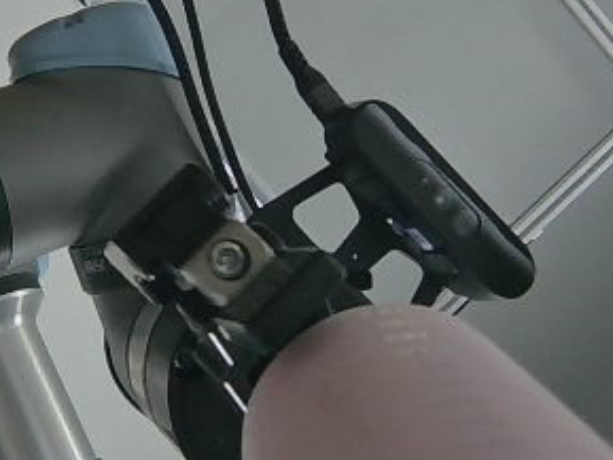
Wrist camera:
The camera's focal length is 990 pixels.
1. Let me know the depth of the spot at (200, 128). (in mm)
It's about 455 millimetres away.
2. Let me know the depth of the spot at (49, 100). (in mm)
It's about 425 millimetres away.
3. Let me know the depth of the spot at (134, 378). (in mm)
It's about 422 millimetres away.
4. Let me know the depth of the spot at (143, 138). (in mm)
It's about 439 millimetres away.
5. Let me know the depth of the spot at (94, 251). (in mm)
It's about 449 millimetres away.
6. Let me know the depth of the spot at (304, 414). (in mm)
It's about 179 millimetres away.
